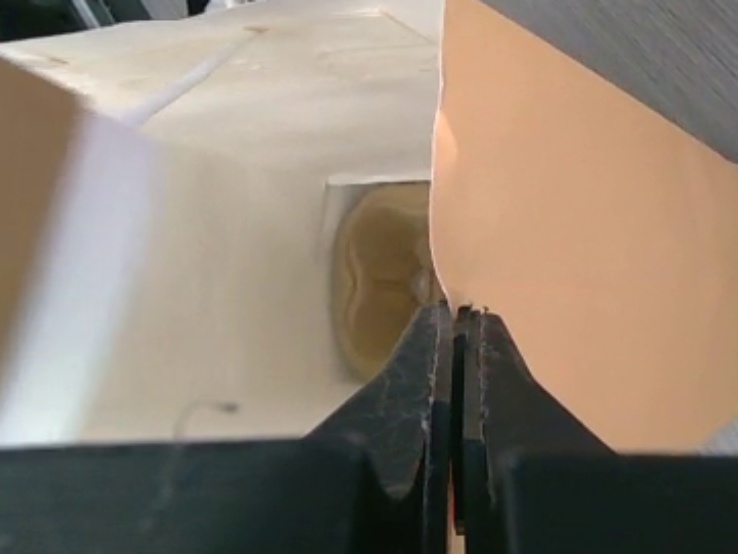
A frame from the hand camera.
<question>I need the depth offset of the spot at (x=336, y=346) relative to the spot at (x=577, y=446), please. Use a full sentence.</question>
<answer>The camera's distance to the spot at (x=336, y=346) is greater than its distance to the spot at (x=577, y=446) by 32.1 cm.</answer>
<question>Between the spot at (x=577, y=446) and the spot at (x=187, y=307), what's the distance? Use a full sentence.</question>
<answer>Between the spot at (x=577, y=446) and the spot at (x=187, y=307), the distance is 28.2 cm.</answer>
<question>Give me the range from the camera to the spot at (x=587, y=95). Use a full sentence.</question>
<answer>The range from the camera to the spot at (x=587, y=95) is 20.1 cm.</answer>
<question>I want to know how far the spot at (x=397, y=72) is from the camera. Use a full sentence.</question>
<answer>The z-distance from the camera to the spot at (x=397, y=72) is 21.8 cm.</answer>
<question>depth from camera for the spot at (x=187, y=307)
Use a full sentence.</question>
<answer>The camera sees the spot at (x=187, y=307) at a depth of 34.8 cm.</answer>
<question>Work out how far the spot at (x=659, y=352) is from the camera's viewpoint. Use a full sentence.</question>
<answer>The spot at (x=659, y=352) appears at a camera distance of 24.0 cm.</answer>
